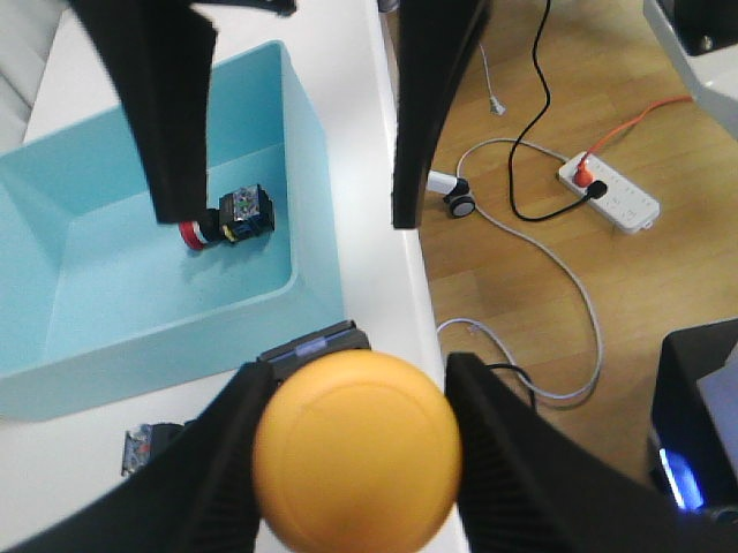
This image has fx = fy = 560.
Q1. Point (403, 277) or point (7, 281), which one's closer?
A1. Point (403, 277)

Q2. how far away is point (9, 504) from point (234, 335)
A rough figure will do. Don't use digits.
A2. Eleven inches

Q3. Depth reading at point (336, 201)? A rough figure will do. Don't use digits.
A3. Nineteen inches

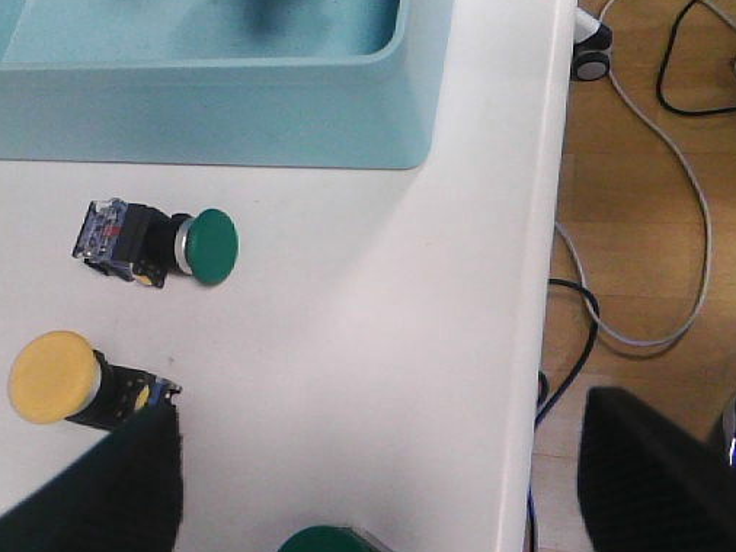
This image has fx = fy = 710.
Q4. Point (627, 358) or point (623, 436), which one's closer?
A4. Point (623, 436)

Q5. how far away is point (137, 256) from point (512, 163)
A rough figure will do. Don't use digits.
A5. Eight inches

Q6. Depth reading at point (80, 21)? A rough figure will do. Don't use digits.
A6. Eighteen inches

